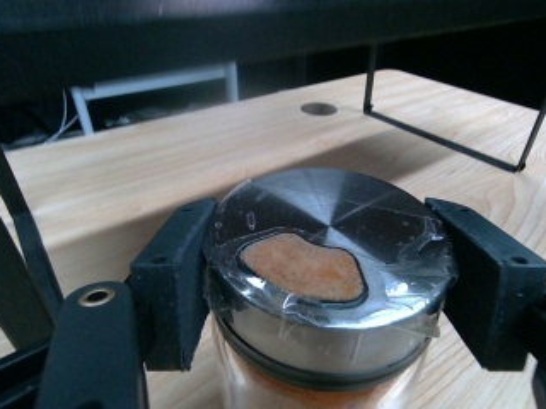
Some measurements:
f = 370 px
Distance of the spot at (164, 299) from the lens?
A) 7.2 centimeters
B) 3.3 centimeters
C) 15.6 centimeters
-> A
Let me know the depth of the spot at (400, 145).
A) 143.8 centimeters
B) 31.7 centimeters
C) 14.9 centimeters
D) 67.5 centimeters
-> B
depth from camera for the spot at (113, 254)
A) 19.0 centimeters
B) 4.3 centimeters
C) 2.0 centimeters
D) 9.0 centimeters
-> A
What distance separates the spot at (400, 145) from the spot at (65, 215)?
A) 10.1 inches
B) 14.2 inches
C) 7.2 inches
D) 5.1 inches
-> A
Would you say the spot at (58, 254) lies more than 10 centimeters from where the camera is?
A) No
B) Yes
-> B
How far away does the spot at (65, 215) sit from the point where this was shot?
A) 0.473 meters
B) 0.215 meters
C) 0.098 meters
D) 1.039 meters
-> B
